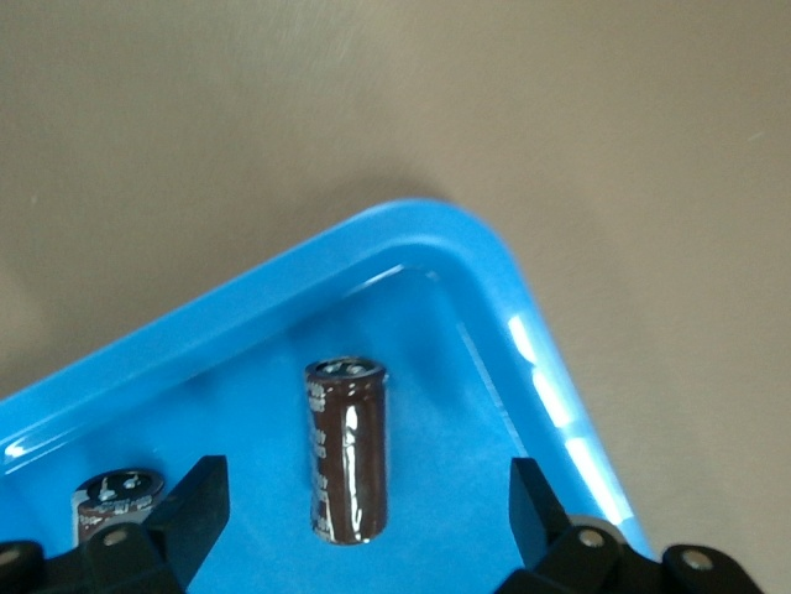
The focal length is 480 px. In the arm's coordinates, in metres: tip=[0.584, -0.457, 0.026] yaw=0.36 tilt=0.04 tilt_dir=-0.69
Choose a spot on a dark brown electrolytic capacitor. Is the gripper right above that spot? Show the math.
Dark brown electrolytic capacitor: at (347, 452)
Where the gripper would land: (369, 479)
Offset right in the picture: about -0.007 m
Offset up in the picture: about 0.011 m
Picture right, in the arm's axes = (cos(yaw), sin(yaw)) = (cos(0.36), sin(0.36)) = (0.936, 0.352)
Picture up, in the arm's axes = (-sin(yaw), cos(yaw)) = (-0.352, 0.936)
Move = offset right * picture right + offset up * picture up = -0.007 * (0.936, 0.352) + 0.011 * (-0.352, 0.936) = (-0.010, 0.008) m
Target = tip + move = (0.584, -0.457) + (-0.010, 0.008) = (0.574, -0.449) m
Distance to move = sqrt((-0.010)^2 + 0.008^2) = 0.013 m
Lined up (within 0.02 m)? 0.013 < 0.02, so yes
